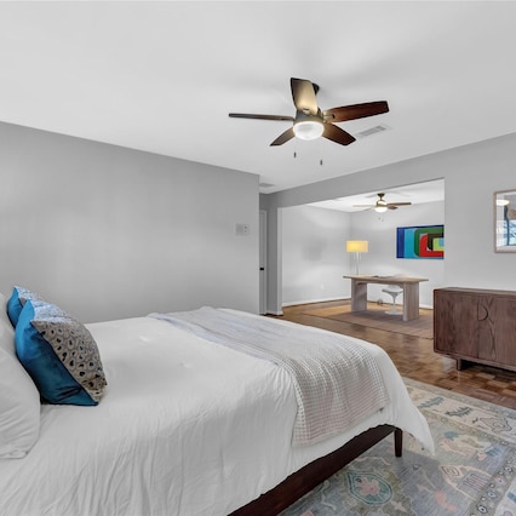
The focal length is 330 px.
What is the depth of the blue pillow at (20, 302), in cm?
180.2
